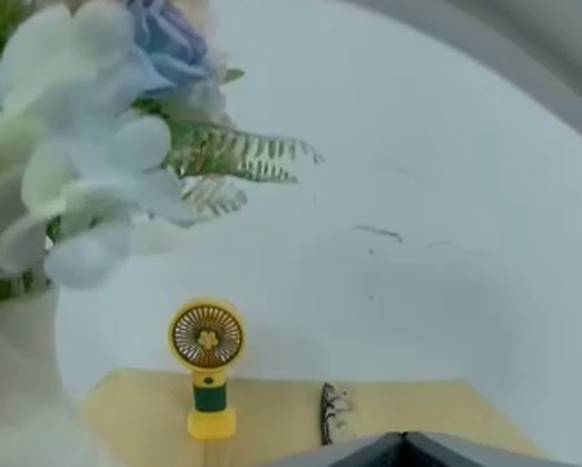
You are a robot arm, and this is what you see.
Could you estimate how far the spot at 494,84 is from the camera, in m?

approx. 0.361 m

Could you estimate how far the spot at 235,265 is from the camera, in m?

approx. 0.371 m

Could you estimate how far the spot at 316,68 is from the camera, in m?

approx. 0.362 m

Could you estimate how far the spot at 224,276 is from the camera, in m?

approx. 0.371 m

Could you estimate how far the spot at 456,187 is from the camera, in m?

approx. 0.369 m

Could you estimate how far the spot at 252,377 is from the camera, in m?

approx. 0.374 m

